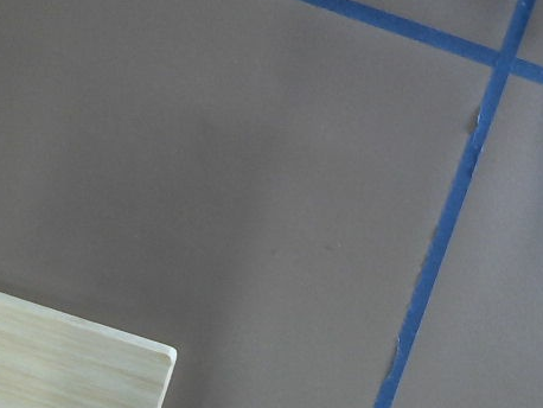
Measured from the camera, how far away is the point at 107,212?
0.33 meters

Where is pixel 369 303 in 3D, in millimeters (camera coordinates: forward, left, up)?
(328, -59, -60)

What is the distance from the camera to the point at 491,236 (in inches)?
12.84

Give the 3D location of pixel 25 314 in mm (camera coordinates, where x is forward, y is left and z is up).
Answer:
(321, 142, -64)

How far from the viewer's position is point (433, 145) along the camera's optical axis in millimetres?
325

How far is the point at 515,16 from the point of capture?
0.32 metres

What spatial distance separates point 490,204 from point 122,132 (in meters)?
0.22

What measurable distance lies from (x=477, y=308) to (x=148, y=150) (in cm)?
21.9

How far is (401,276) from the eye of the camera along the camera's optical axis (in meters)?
0.33

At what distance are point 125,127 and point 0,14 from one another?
0.319 ft

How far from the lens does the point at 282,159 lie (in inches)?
12.85

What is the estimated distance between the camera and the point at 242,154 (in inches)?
12.86

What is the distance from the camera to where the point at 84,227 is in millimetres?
329

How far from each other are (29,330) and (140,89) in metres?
0.15

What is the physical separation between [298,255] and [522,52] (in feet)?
0.59

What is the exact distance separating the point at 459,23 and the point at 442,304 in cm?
16.8

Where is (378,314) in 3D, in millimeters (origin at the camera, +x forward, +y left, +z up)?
(328, -65, -67)

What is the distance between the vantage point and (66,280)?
33.0 cm
